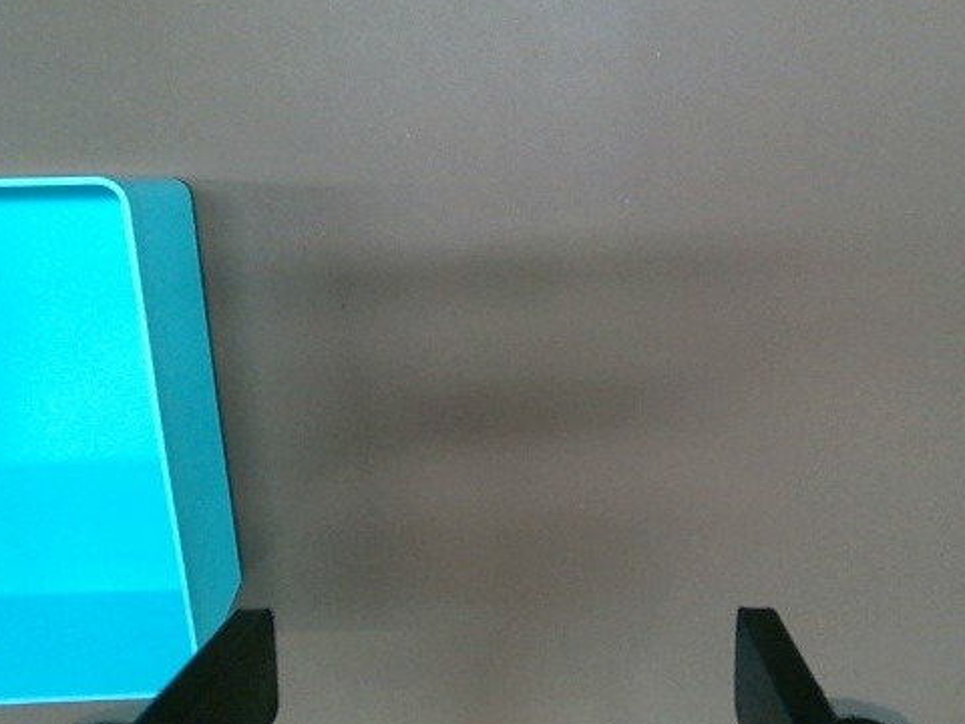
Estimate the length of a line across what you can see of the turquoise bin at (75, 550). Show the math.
Physical span ~ 32.7 cm
Edge pixels: (74, 177), (74, 698)
Apparent span = 698 - 177 = 521 px
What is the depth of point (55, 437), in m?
0.535
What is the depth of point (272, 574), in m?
0.573
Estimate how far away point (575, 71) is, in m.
0.481
